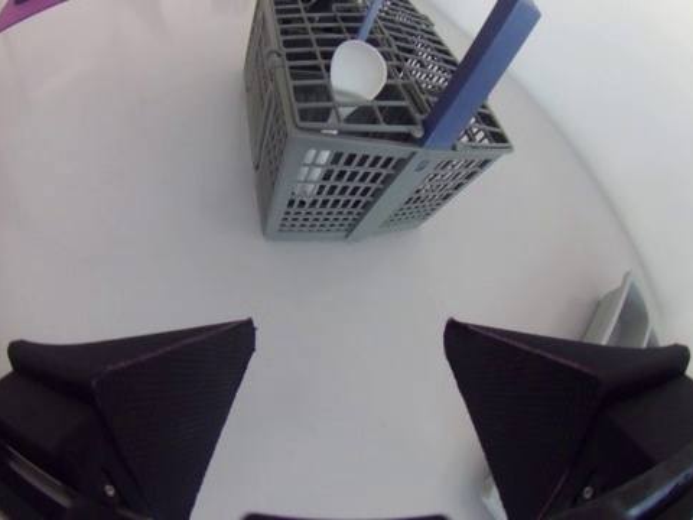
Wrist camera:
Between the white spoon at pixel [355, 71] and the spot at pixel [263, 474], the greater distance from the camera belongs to the spot at pixel [263, 474].
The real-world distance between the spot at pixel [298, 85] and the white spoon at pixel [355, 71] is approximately 1.2 inches.
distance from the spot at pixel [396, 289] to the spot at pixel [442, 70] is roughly 6.7 inches
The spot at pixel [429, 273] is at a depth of 10.8 inches.
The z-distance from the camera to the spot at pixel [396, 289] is 10.2 inches.
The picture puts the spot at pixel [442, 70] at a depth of 7.7 inches.
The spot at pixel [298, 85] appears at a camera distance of 5.8 inches.
